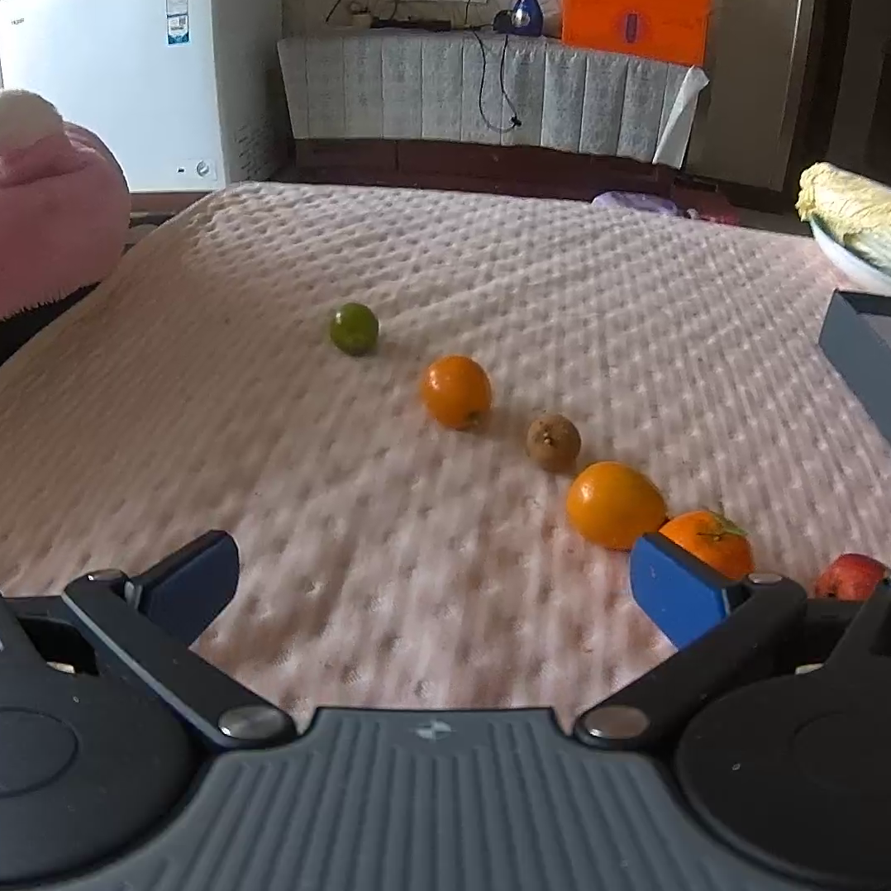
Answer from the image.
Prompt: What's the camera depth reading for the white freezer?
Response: 1.388 m

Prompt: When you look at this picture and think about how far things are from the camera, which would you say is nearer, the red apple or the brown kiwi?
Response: the red apple

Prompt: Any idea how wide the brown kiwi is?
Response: 0.024 m

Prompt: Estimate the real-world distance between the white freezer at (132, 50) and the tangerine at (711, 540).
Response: 1.834 m

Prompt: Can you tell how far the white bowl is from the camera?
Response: 0.405 m

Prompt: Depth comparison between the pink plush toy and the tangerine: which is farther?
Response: the pink plush toy

